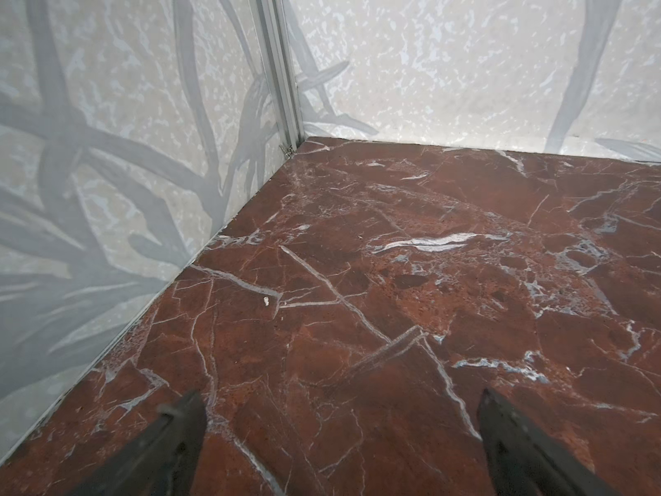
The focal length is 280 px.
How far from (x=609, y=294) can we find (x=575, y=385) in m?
0.083

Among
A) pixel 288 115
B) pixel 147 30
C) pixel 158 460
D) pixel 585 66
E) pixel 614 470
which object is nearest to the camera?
pixel 158 460

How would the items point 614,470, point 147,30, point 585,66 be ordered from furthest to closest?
1. point 585,66
2. point 147,30
3. point 614,470

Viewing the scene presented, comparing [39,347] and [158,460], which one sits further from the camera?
[39,347]

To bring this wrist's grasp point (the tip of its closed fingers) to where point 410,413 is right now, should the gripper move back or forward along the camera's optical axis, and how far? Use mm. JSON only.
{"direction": "forward", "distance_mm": 71}

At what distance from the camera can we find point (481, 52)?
334mm

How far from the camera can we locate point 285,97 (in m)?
0.436

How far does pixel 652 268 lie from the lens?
8.24 inches

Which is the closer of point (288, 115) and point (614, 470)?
point (614, 470)

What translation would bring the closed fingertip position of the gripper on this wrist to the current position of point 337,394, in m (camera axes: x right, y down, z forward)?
(0.002, 0.037, 0.084)

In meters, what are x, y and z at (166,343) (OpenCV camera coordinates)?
(-0.126, 0.069, 0.221)

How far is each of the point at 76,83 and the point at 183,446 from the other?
0.281 m

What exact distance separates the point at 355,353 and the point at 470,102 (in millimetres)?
355

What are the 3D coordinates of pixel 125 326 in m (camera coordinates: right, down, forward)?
(-0.212, 0.076, 0.297)

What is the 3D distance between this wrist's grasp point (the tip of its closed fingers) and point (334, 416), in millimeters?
88

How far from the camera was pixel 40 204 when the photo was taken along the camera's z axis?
0.224 meters

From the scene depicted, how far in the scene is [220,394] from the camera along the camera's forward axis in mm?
188

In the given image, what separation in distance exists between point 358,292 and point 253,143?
11.97 inches

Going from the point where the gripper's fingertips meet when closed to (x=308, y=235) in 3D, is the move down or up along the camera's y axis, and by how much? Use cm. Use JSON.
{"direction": "up", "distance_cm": 6.3}

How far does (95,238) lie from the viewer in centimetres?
26.1

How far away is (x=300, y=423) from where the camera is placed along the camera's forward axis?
17.0cm

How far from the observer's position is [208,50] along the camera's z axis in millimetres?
332

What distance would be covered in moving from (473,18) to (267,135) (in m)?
0.312

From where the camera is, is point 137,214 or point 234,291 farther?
point 137,214

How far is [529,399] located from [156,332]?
10.50 inches

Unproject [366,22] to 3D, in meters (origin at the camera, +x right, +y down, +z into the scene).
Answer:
(0.048, -0.277, 0.361)

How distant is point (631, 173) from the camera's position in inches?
11.39
